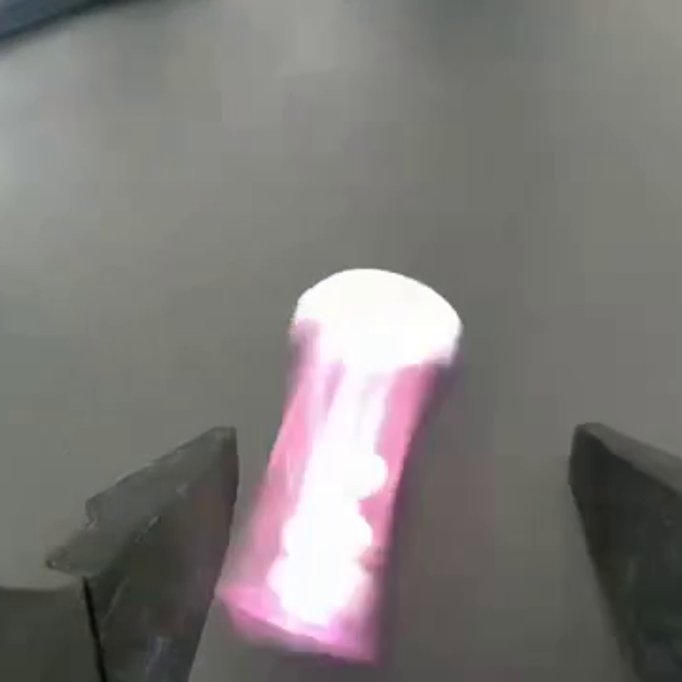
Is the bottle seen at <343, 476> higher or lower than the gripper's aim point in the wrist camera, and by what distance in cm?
0.4 cm down

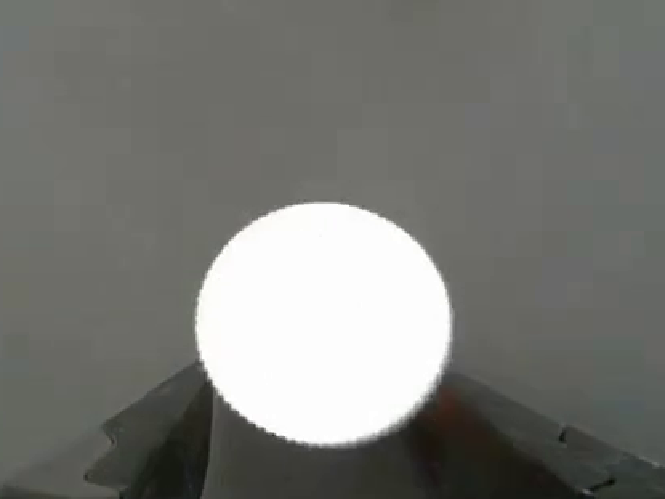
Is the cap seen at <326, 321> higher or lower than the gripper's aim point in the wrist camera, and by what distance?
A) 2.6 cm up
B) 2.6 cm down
A

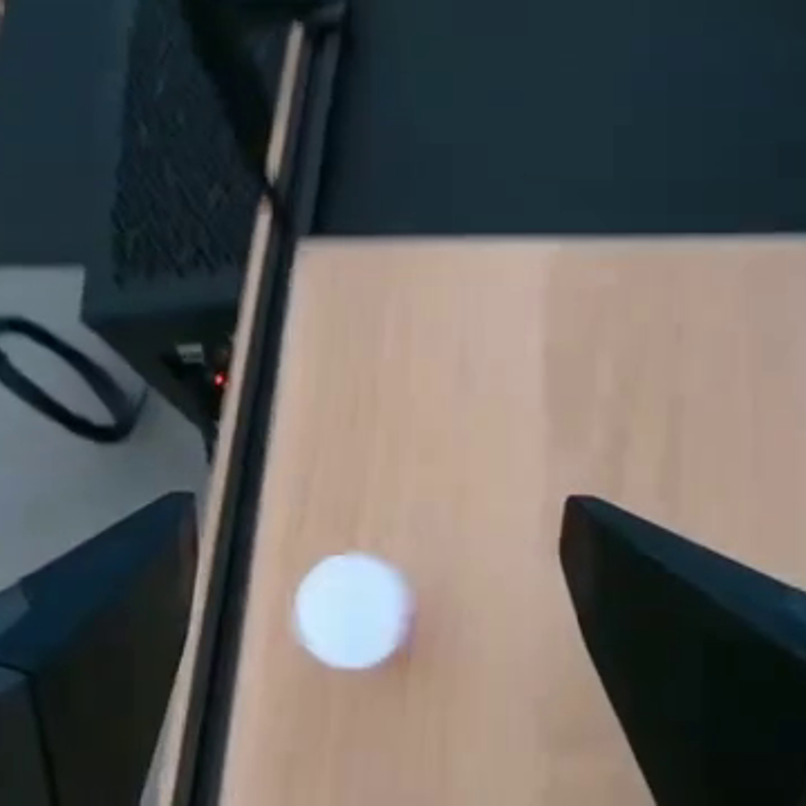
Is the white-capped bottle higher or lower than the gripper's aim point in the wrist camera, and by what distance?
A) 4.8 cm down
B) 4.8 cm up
A

